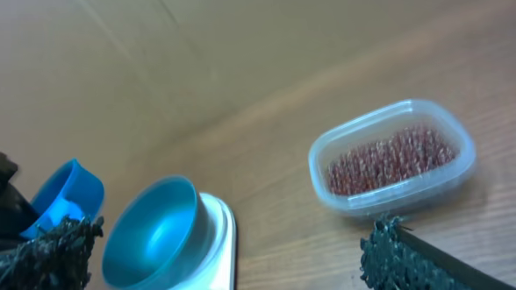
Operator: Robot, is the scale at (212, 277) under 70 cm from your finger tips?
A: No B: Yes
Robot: B
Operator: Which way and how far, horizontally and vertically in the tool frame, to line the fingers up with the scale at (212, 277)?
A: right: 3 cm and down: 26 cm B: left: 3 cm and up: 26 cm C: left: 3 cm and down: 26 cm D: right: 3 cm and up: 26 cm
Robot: C
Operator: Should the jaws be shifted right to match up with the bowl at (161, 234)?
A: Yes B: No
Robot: B
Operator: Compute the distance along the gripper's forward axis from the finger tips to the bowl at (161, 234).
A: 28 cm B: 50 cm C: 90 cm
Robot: A
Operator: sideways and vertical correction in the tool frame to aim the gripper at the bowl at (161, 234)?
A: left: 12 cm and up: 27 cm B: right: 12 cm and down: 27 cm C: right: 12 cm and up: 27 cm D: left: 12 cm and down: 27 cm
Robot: D
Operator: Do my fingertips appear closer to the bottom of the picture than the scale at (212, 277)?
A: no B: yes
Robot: A
